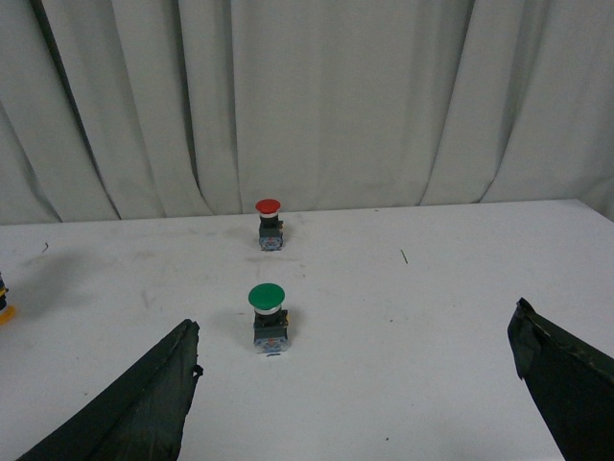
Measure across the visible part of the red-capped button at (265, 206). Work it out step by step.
Real span ≈ 3.8 cm
Edges: (255, 206), (280, 206)
Apparent span = 280 - 255 = 25 px
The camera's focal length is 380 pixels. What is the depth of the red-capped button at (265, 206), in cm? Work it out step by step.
Depth = focal length * real span / apparent span = 380 * 3.8 / 25 = 57.8 cm
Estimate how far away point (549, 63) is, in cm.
57.0
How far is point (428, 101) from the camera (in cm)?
60.7
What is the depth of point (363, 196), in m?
0.706
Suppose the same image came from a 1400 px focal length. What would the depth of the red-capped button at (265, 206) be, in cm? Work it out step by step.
Depth = focal length * real span / apparent span = 1400 * 3.8 / 25 = 212.8 cm
